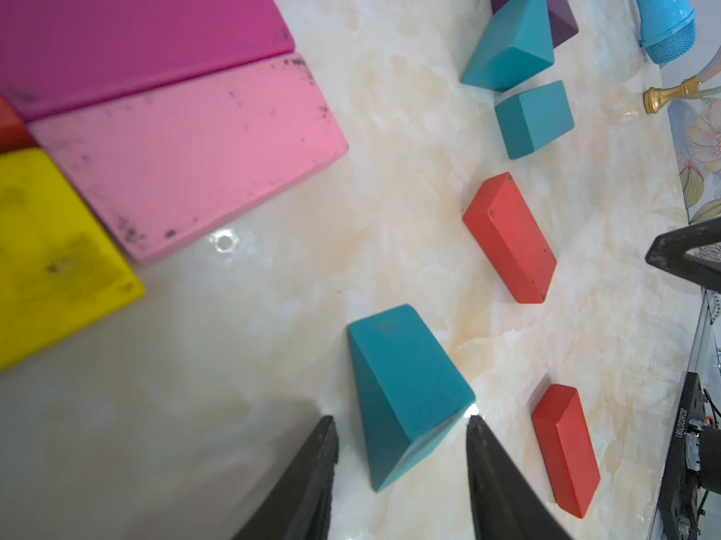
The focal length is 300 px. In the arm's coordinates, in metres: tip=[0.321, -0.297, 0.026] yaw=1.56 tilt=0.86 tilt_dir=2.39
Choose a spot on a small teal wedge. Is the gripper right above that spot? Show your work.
Small teal wedge: pixel (405, 384)
Spot straight below the gripper: (403, 434)
Error right in the picture ≈ -0.001 m
Error up in the picture ≈ 0.014 m
Picture right, in the arm's axes = (cos(yaw), sin(yaw)) = (cos(1.56), sin(1.56)) = (0.011, 1.000)
Picture up, in the arm's axes = (-sin(yaw), cos(yaw)) = (-1.000, 0.011)
Move = error right × picture right + error up × picture up = -0.001 × (0.011, 1.000) + 0.014 × (-1.000, 0.011) = (-0.014, -0.001) m
Target = tip + move = (0.321, -0.297) + (-0.014, -0.001) = (0.307, -0.298) m
Length of the move = √((-0.014)² + (-0.001)²) = 0.014 m
Lined up (within 0.02 m)? 0.014 < 0.02, so yes
